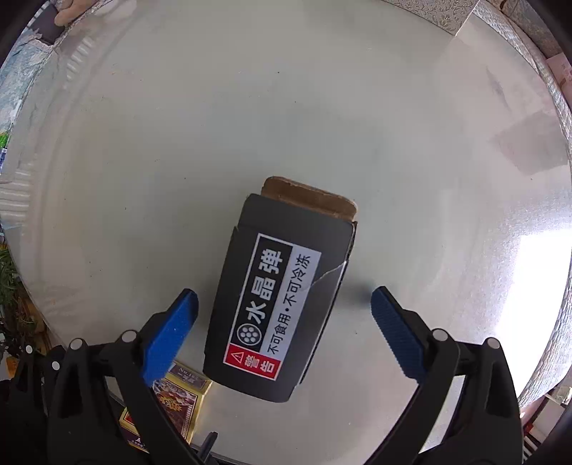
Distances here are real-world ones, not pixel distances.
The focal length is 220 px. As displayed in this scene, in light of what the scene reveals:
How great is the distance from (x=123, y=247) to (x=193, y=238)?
0.206ft

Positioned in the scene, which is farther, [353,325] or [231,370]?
[353,325]

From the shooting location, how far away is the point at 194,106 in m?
0.126

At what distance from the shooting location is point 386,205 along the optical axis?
0.384 ft

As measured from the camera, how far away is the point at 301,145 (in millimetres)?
121

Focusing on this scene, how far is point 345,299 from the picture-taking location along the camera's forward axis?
0.384ft

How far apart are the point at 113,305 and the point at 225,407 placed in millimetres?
118

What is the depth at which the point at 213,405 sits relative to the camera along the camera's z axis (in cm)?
12.1

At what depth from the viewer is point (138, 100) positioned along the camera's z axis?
131mm

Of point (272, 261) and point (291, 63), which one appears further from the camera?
point (291, 63)

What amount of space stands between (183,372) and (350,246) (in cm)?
13.4

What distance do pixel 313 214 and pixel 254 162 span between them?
5.4cm

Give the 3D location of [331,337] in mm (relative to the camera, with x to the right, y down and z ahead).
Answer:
(27, 64, 117)

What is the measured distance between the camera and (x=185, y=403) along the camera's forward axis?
10.1 centimetres

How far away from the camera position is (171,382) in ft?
0.335

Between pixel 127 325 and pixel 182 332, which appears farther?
pixel 127 325

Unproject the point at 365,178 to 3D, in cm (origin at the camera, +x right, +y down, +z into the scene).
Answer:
(4.5, -2.9, 11.8)
